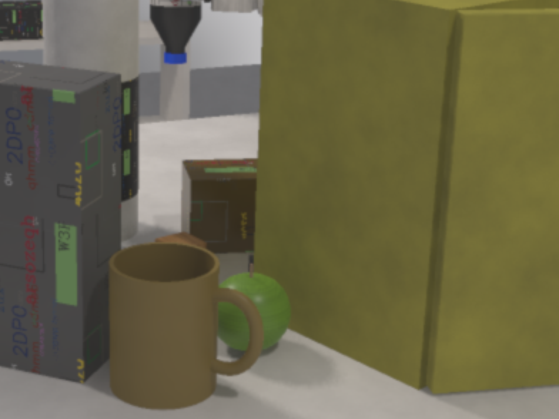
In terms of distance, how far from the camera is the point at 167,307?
81.1 centimetres

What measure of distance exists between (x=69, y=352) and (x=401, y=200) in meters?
0.261

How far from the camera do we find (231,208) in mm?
1101

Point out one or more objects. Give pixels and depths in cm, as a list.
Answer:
- box (6, 210): 84.1 cm
- mug (171, 325): 81.6 cm

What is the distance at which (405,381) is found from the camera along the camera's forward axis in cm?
88.9

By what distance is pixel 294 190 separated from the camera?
930mm

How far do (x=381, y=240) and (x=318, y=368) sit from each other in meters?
0.111

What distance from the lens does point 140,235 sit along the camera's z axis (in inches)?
45.25

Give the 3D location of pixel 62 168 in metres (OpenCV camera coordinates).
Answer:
(-0.148, -0.028, 0.816)

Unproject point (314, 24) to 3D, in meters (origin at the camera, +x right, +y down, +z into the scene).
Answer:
(0.026, -0.135, 0.877)

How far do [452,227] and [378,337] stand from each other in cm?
11.6

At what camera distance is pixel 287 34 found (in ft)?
2.950

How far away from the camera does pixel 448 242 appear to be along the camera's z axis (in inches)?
32.81

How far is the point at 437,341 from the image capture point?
0.858 meters
